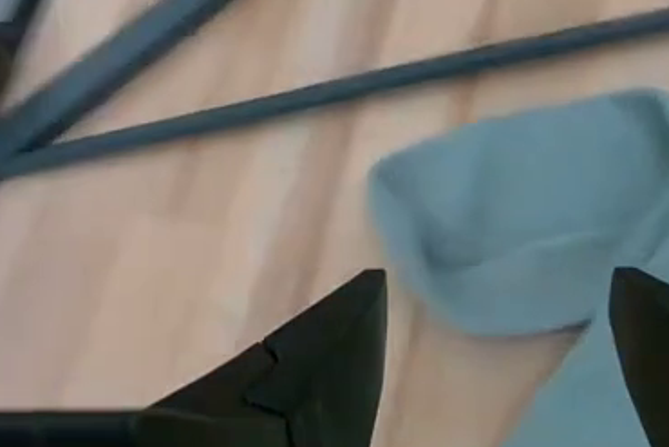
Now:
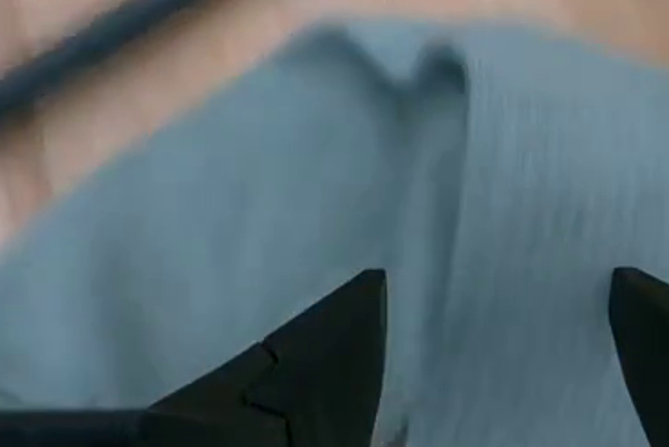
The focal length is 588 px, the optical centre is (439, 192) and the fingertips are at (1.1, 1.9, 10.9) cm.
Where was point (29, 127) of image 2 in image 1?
[473, 83]
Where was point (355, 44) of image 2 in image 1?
[663, 109]
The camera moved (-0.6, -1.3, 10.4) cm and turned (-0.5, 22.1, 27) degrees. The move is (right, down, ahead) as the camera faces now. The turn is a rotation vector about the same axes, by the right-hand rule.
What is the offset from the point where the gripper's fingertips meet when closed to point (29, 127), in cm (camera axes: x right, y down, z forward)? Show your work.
Same point in image 1: (473, 83)
Lens distortion: small
Corrected for the turn = (473, 83) rotated by (0.5, -22.1, -27) degrees = (187, 122)
Shift in x = 187 - 29 = 158 px
Pixels from centre = 187 - 439 = -252 px
Depth = (focal length * move right - pixels from centre * move ahead) / shift = (588 * (-0.6) - (-252) * 10.4) / 158 = (-352.8 - (-2620.8)) / 158 = 2268 / 158 = 14.4 cm
Right of the camera ≈ -10.2 cm
Down from the camera ≈ -1.6 cm
From the fingertips = (right, down, depth) - fingertips = (-10.2, -1.6, 14.4) - (1.1, 1.9, 10.9) = (-11.3, -3.5, 3.5) cm
Is that point where the fingertips would close? no
